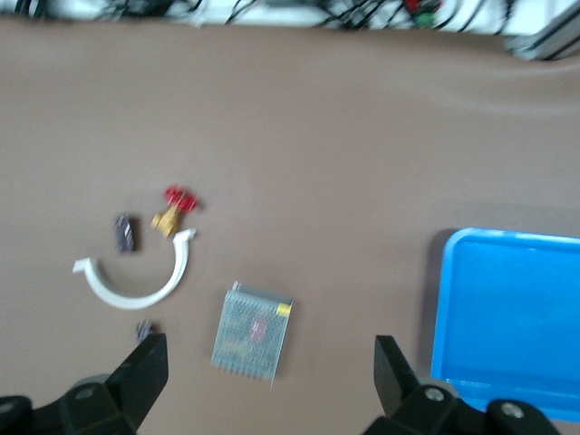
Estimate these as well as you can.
Please estimate how far the surface at column 220, row 148 lies from the surface at column 554, row 236.
(a) 13.1 centimeters (b) 51.3 centimeters (c) 20.7 centimeters (d) 32.6 centimeters
Answer: b
Measure the straight-line distance from the surface at column 299, row 120 to the surface at column 468, row 38.
(a) 13.6 centimeters (b) 28.6 centimeters
Answer: b
Distance of the surface at column 220, row 148 from the lens?
(a) 84.4 centimeters (b) 56.0 centimeters (c) 127.2 centimeters
Answer: b
Give an estimate of the distance between the surface at column 305, row 213 and the surface at column 185, row 315.
(a) 25.5 centimeters (b) 53.4 centimeters
Answer: a
